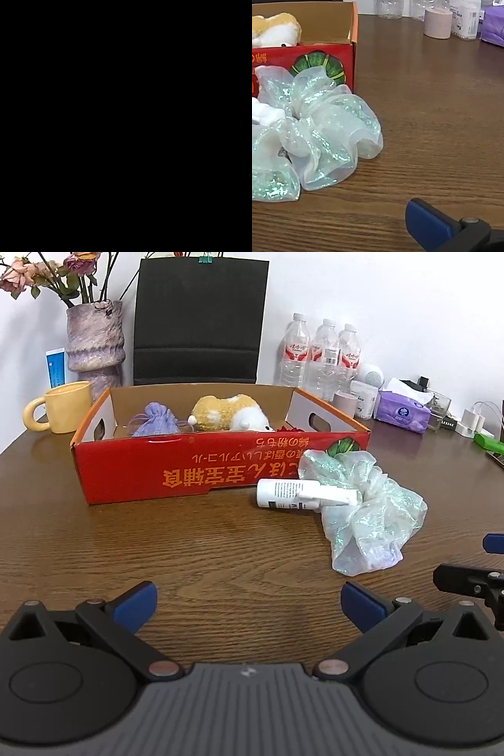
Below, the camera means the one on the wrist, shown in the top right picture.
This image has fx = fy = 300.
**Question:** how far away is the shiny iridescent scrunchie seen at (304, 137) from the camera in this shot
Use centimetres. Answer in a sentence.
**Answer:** The estimated depth of the shiny iridescent scrunchie seen at (304, 137) from the camera is 20.8 cm.

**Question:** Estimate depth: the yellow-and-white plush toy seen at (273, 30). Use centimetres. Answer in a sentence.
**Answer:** The depth of the yellow-and-white plush toy seen at (273, 30) is 38.9 cm.

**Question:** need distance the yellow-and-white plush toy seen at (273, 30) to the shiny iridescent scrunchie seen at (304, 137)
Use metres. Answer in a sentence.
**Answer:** From the yellow-and-white plush toy seen at (273, 30) to the shiny iridescent scrunchie seen at (304, 137) it is 0.249 m.

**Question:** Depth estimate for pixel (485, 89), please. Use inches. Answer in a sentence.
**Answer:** Pixel (485, 89) sits 15.4 in from the camera.

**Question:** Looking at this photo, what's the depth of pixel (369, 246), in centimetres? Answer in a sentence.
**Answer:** Relative to the camera, pixel (369, 246) sits at a depth of 18.6 cm.

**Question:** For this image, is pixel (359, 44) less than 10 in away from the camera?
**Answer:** no

